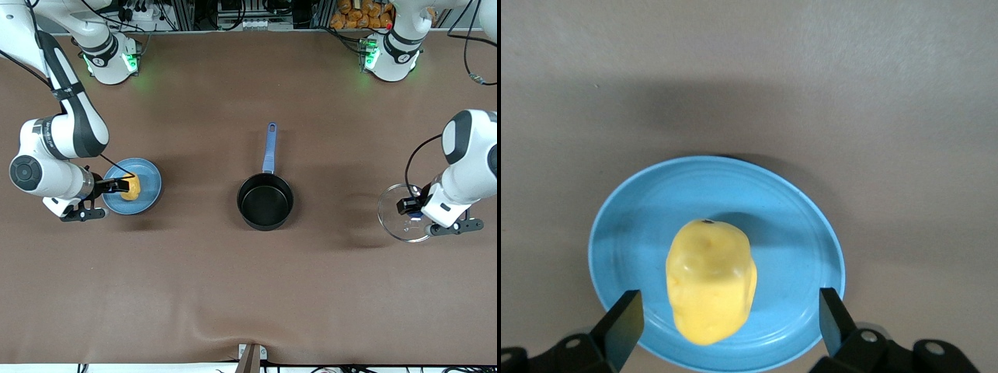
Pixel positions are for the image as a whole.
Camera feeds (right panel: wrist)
For the potato seen at <711, 280>, the width is 6.5 centimeters.
Measured from the camera, the potato seen at <711, 280> is 19.8 centimeters away.
